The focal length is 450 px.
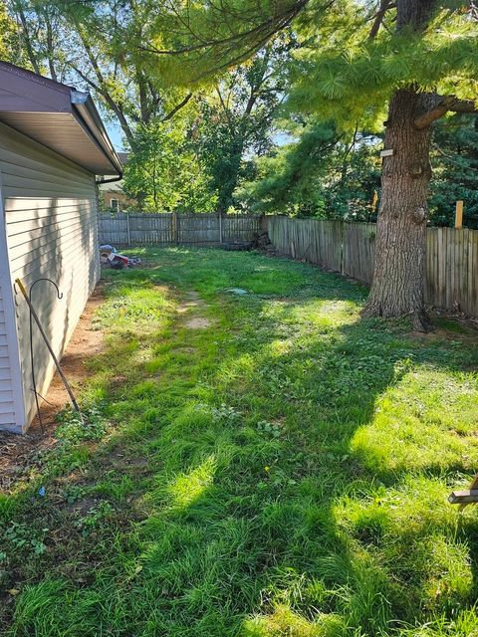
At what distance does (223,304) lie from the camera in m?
7.45

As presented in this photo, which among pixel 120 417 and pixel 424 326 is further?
pixel 424 326

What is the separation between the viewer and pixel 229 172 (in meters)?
18.7

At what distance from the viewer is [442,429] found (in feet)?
10.5

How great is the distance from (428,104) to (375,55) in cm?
191

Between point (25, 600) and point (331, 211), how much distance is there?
13.4m

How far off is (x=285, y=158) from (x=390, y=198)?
23.8 feet

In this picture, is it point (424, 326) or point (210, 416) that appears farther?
point (424, 326)

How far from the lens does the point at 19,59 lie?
17.7 metres

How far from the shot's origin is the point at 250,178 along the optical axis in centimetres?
1903

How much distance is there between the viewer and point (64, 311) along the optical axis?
5258mm

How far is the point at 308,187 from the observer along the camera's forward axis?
12.4m

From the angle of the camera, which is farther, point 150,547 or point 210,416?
point 210,416

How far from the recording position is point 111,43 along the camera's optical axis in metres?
5.64

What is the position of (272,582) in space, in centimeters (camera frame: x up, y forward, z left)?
(-115, 195, -14)

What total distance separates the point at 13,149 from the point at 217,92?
20.1 metres

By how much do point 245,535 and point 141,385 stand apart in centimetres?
219

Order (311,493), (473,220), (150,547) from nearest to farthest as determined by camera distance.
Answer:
1. (150,547)
2. (311,493)
3. (473,220)

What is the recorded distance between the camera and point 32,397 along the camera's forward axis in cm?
357

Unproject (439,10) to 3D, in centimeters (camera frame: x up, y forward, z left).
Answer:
(354, 515, -230)

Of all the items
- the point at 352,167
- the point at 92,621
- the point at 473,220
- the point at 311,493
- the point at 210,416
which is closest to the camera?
the point at 92,621

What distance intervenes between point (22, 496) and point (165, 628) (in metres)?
1.27

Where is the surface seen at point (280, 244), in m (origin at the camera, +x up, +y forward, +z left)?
(2.54, 15.36, -1.41)
